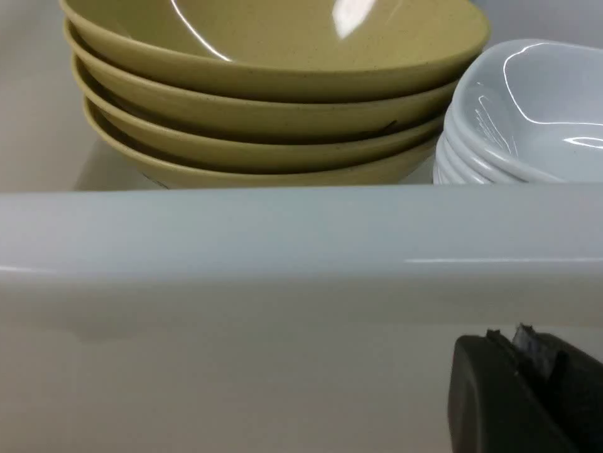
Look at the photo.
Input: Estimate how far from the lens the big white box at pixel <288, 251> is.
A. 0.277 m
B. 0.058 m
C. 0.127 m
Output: C.
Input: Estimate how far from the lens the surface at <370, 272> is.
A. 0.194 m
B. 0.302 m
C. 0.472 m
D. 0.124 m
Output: D.
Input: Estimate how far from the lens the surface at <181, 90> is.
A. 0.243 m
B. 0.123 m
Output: A.
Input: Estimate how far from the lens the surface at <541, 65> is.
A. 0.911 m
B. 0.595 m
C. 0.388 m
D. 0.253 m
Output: D.
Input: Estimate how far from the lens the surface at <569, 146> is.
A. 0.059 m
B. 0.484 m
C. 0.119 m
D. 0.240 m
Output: D.
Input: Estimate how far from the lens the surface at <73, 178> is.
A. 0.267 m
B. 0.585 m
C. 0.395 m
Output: C.
